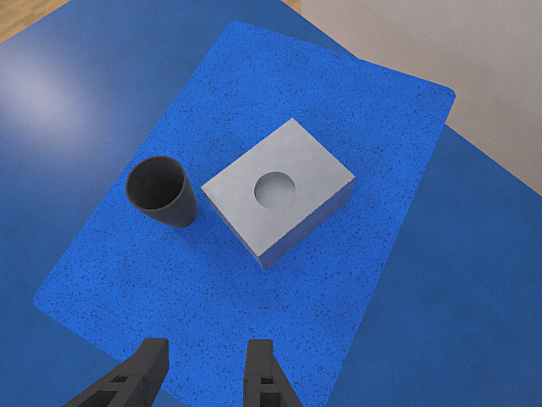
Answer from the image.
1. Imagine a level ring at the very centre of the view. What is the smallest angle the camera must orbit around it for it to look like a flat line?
Roughly 67°.
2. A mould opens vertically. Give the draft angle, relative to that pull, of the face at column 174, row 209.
Roughly 3°.
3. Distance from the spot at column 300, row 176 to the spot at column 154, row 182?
Roughly 6.6 inches.
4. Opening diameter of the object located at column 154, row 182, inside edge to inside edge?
Roughly 2.3 inches.
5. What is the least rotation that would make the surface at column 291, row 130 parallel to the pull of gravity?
Roughly 90°.
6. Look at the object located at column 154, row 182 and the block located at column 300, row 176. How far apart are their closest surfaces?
Roughly 0.4 inches.
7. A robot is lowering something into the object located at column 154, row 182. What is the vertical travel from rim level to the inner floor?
Roughly 3.4 inches.
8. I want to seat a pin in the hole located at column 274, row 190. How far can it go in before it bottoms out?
Roughly 0.5 inches.
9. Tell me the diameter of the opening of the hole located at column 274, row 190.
Roughly 1.7 inches.
